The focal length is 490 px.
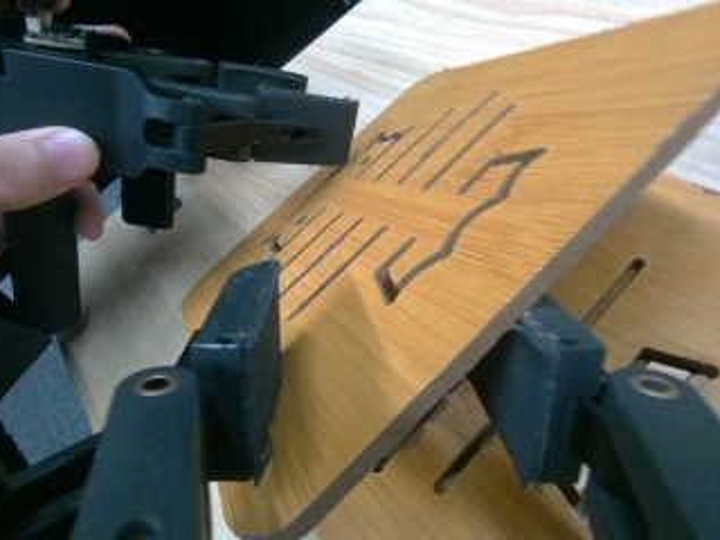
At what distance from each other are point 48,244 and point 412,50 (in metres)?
0.183

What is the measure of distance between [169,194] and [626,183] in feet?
0.539

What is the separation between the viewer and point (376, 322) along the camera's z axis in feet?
0.286

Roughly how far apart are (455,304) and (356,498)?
0.259 ft

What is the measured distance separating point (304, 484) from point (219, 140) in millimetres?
107

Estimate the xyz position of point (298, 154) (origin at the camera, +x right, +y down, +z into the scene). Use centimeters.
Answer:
(-2.2, -4.1, 17.2)

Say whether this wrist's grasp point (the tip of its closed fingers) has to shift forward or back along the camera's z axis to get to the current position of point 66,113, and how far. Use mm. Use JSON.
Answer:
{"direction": "forward", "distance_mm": 18}

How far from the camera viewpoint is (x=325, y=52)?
268 mm

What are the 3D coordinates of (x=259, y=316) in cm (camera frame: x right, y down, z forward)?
(-1.6, 0.7, 7.7)

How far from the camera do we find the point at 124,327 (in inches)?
8.11

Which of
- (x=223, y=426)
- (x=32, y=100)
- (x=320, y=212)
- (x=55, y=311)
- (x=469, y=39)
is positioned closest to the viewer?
(x=223, y=426)

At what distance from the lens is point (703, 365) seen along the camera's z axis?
117 mm

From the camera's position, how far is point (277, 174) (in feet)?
0.734

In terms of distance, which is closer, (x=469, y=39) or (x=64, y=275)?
(x=64, y=275)

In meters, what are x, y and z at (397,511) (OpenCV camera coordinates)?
(0.009, 0.062, 0.125)

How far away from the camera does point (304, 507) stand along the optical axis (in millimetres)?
68

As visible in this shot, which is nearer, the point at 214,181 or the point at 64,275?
the point at 64,275

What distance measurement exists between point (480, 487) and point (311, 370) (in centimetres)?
6.1

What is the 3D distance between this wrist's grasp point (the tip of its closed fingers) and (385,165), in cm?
5.9

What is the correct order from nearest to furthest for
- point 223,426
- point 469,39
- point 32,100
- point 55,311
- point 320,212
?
point 223,426 < point 32,100 < point 320,212 < point 55,311 < point 469,39

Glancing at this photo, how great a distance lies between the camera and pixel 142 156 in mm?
138

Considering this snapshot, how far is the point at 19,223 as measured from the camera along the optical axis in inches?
6.48

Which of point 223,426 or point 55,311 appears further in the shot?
point 55,311

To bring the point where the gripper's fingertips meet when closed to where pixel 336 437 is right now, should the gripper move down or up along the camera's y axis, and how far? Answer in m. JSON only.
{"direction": "down", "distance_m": 0.019}

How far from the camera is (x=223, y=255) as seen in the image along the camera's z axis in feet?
0.685

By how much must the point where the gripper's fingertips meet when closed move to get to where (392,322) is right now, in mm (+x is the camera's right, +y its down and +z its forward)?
(3, 3, -28)

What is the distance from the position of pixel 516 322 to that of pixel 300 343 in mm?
43
